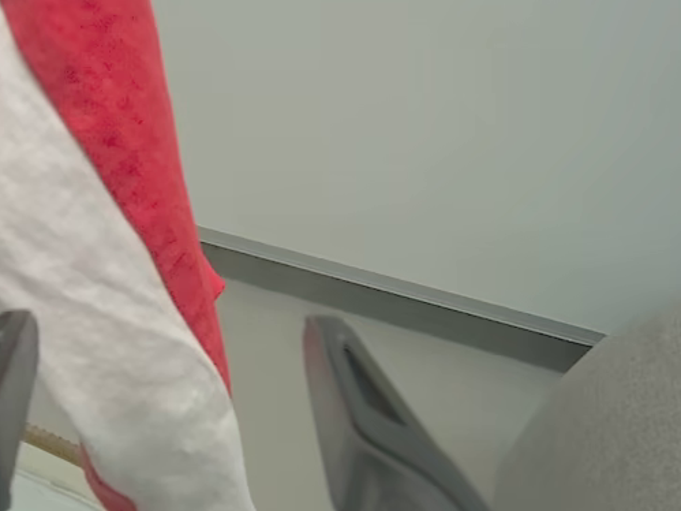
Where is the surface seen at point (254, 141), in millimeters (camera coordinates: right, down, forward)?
(-85, -114, 679)

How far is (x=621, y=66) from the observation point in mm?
608

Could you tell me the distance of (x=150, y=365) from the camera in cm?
12.7

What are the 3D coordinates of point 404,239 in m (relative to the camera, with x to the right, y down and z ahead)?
(0.061, -0.015, 0.724)

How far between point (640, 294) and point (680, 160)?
13.8 centimetres

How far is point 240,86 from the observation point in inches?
25.53

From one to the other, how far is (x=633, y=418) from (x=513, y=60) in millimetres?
337

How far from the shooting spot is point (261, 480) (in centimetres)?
59.7

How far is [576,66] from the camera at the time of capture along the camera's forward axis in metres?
0.611

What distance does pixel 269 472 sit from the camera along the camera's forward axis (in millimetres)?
608

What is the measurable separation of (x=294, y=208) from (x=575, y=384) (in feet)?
1.142

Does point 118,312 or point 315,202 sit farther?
point 315,202

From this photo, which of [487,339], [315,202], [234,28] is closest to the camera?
[234,28]

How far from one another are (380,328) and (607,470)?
43.9 centimetres

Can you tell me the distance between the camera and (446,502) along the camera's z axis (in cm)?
7.8

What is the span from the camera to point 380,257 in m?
0.740

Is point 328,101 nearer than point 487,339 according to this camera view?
Yes

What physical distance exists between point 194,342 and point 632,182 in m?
0.599

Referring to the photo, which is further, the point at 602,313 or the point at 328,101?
the point at 602,313

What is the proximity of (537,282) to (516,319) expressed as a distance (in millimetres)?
49

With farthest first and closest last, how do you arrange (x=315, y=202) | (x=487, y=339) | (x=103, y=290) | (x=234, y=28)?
(x=487, y=339) > (x=315, y=202) > (x=234, y=28) > (x=103, y=290)

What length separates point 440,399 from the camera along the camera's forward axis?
736 millimetres

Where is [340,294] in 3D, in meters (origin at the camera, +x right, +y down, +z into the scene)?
(-0.002, 0.047, 0.834)
